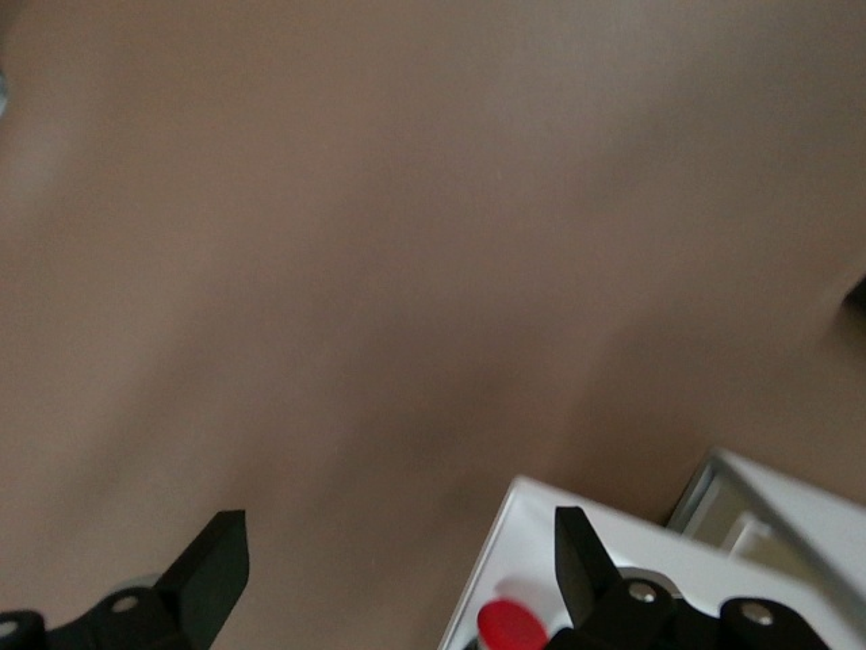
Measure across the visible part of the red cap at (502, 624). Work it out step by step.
Physical size: about 3.0 cm
Opposite edges: (478, 624), (541, 624)
Apparent size = 541 - 478 = 63 px
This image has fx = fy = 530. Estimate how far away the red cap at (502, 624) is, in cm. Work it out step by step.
Distance from the camera = focal length * physical size / apparent size = 530 * 3.0 / 63 = 25.2 cm
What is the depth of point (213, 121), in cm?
39.1
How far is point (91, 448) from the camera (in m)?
0.469
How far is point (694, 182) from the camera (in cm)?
36.2
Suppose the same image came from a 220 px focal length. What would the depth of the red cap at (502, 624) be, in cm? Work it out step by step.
Distance from the camera = focal length * physical size / apparent size = 220 * 3.0 / 63 = 10.5 cm
